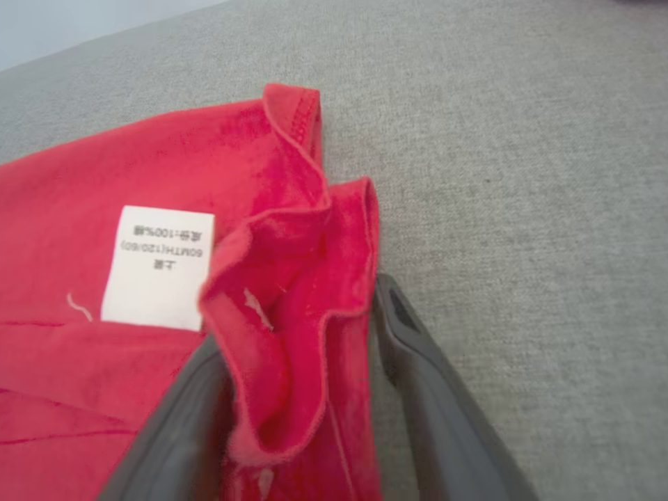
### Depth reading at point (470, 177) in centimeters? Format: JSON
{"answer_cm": 11.6}

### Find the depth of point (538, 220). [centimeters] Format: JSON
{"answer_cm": 10.3}

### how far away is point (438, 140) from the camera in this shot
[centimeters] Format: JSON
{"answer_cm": 12.7}

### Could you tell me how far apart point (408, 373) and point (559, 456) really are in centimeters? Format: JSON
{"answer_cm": 3.9}

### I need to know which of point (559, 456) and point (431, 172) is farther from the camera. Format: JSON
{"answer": "point (431, 172)"}

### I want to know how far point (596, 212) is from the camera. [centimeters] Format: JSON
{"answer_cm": 10.1}

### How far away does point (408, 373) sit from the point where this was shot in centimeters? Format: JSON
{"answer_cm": 7.4}

